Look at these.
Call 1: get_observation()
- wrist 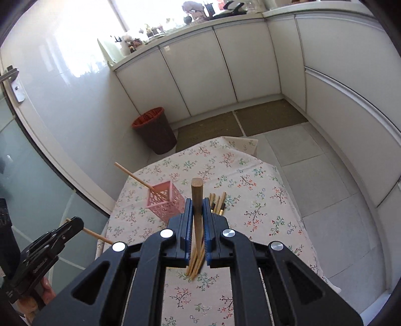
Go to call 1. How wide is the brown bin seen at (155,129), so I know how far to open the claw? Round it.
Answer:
~23 cm
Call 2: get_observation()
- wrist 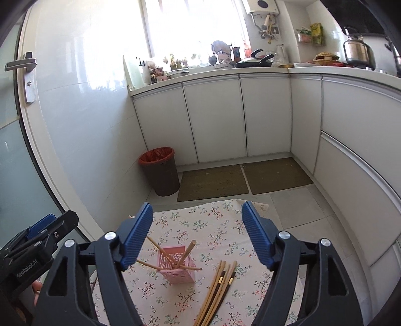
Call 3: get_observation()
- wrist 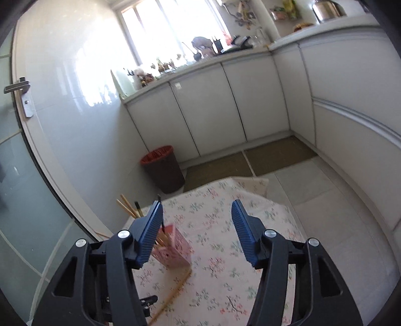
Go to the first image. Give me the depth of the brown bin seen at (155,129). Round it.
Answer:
~101 cm
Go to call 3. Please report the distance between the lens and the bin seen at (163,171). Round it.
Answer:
~104 cm
